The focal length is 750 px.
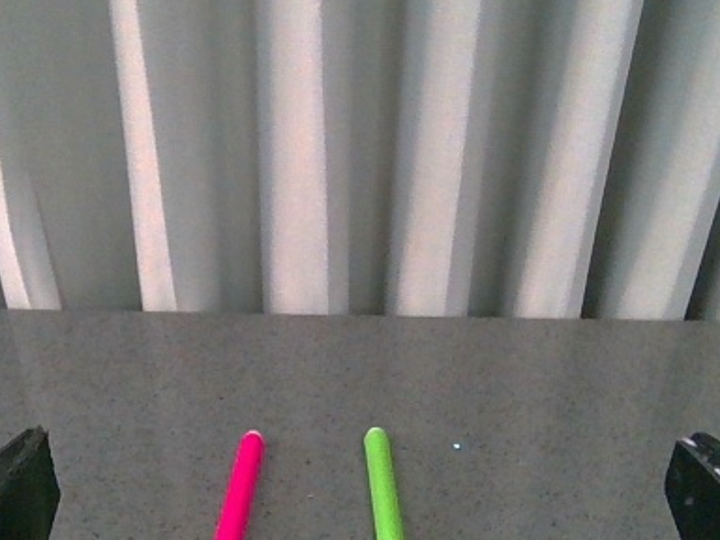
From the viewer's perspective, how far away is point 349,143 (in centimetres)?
60.2

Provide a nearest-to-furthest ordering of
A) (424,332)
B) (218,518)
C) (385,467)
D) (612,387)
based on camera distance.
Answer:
(218,518) → (385,467) → (612,387) → (424,332)

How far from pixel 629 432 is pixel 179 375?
0.332 metres

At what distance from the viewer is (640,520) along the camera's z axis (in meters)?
0.460

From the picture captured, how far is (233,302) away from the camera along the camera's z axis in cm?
69.9

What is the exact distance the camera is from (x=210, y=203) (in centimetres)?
63.4

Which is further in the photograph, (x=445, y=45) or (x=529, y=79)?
(x=529, y=79)

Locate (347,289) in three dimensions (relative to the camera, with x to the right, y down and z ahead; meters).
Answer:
(-0.012, 0.018, 0.674)

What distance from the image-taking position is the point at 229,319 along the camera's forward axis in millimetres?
651

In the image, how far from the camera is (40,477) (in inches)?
3.59

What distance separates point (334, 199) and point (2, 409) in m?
0.303

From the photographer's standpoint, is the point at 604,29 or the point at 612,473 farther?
the point at 604,29

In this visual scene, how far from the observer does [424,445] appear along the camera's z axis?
0.511 m

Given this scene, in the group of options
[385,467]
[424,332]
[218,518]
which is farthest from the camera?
[424,332]

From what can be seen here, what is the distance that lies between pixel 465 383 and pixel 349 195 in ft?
0.593

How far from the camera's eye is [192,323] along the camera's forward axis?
644mm

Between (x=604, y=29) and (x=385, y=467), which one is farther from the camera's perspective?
(x=604, y=29)

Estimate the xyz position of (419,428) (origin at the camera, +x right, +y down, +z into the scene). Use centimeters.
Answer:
(4.1, 11.1, 52.8)

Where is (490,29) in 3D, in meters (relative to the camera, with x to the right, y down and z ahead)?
(0.092, -0.172, 0.549)

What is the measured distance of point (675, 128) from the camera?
0.592 m

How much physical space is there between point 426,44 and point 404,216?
0.475 ft

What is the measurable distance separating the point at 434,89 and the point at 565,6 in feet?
0.361

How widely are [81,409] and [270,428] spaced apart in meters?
0.141
